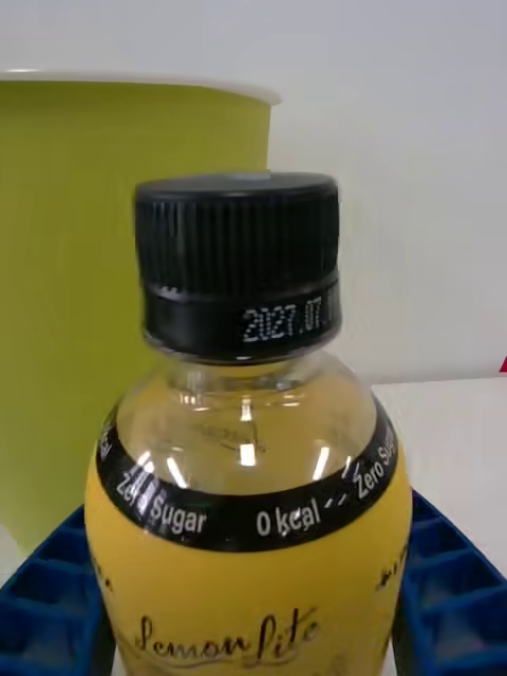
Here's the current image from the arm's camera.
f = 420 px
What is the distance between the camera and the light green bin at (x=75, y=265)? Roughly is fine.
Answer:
~14 cm
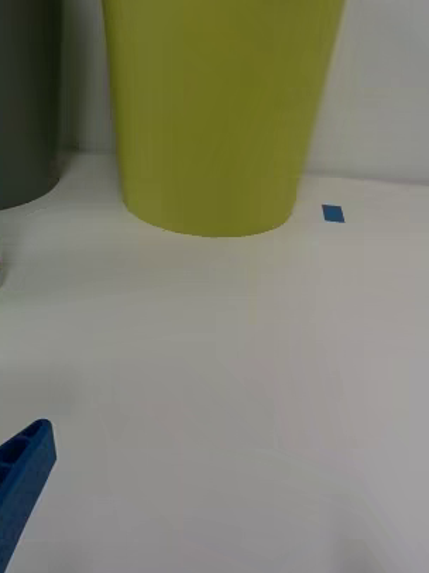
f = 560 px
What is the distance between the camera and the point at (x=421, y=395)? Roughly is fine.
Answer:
~30 cm
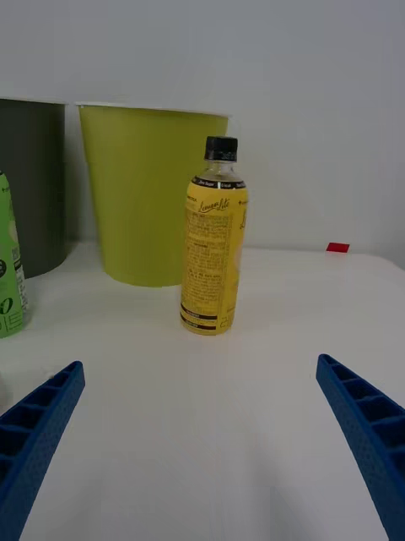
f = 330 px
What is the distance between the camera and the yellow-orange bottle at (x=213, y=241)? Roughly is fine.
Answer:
~32 cm
